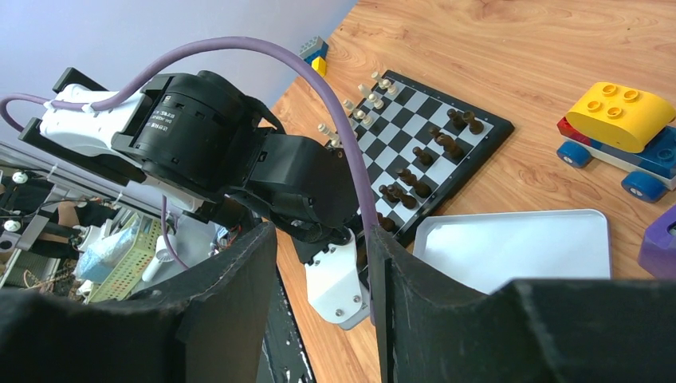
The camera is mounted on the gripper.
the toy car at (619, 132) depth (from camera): 26.0 cm
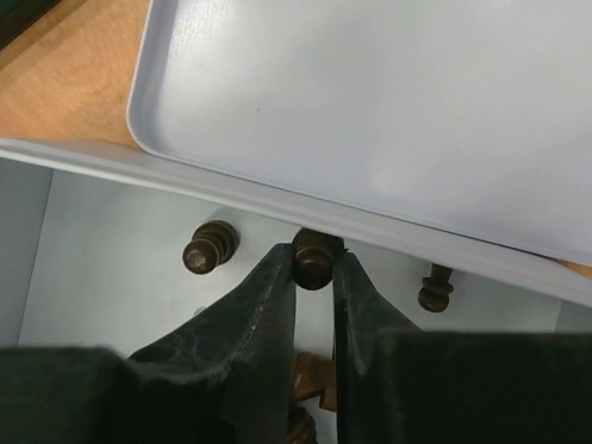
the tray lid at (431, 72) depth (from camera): 17.3 cm
